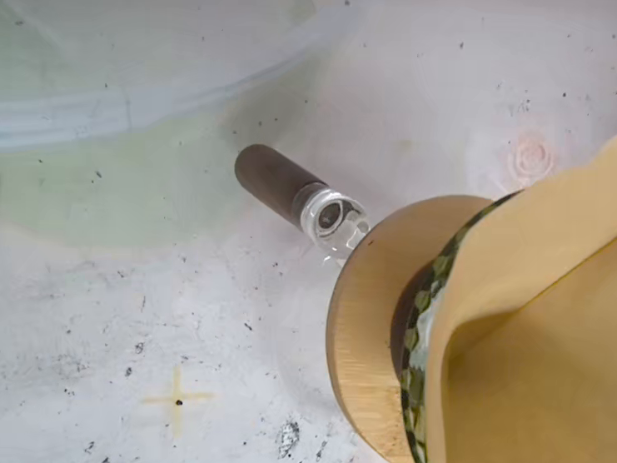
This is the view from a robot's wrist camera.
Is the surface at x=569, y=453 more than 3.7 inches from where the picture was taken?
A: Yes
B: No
A
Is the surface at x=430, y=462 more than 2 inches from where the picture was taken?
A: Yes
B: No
A
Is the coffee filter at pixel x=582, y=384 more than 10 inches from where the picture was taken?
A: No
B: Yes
A
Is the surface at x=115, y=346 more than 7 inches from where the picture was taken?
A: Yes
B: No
A
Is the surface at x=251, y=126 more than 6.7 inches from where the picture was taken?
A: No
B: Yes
B
